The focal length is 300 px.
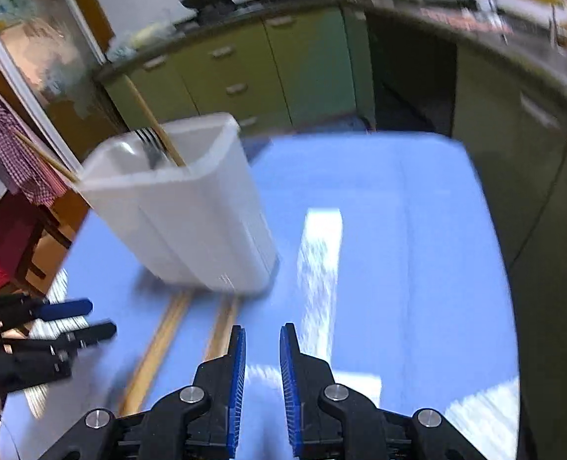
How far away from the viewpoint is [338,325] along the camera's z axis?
0.251 m

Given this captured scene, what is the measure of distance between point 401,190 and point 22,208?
153.8 centimetres

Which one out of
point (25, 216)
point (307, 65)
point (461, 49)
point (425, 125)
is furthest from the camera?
point (307, 65)

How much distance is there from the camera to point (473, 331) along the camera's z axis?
216 millimetres

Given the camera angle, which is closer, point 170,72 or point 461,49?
point 461,49

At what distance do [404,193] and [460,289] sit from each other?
134 mm

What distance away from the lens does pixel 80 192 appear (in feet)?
0.697

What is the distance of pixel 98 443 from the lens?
4.9cm

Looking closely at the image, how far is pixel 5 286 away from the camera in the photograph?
0.923 meters

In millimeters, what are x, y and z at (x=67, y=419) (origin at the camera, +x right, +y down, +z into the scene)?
(-236, 204, 222)

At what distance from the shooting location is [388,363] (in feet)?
0.718

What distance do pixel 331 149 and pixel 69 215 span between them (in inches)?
51.56

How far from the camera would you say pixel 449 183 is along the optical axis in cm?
33.2

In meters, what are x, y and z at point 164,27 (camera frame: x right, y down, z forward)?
(-0.629, -1.173, 1.348)

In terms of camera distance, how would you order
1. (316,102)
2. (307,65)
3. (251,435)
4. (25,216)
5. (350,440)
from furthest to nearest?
(316,102), (307,65), (25,216), (251,435), (350,440)

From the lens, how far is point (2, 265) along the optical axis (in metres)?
0.862

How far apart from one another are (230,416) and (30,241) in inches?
61.00

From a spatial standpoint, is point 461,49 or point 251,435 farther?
point 461,49

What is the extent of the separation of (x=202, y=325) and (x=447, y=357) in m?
0.226

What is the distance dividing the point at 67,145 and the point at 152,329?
1.089m

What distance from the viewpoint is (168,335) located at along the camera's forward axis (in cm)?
27.3

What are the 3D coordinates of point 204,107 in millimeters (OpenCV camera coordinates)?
(-414, -675, 1521)
